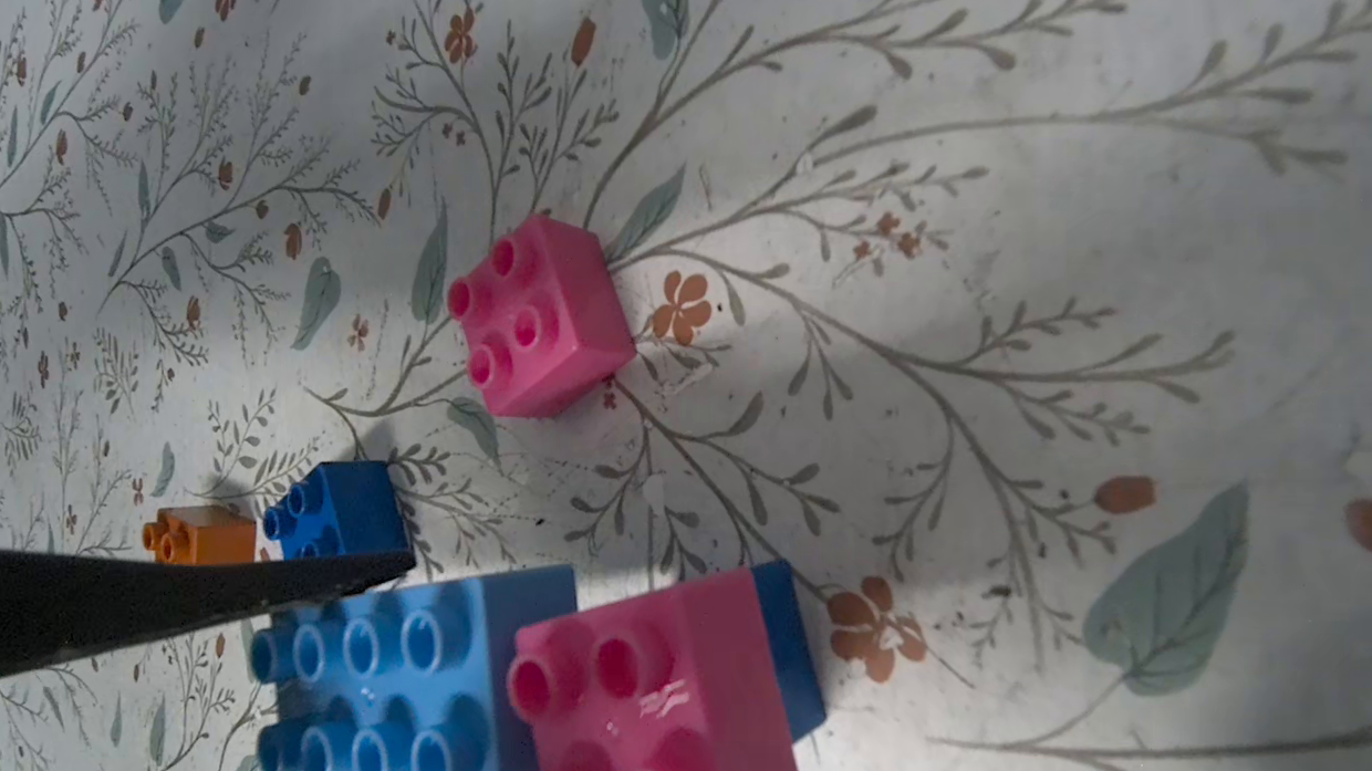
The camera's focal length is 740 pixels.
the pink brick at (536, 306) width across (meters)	0.035
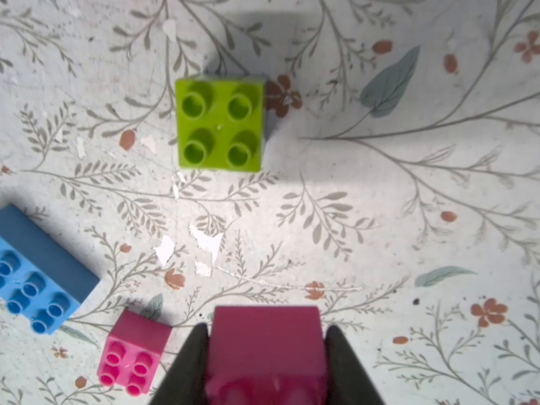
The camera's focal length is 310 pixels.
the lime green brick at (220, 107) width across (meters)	0.031
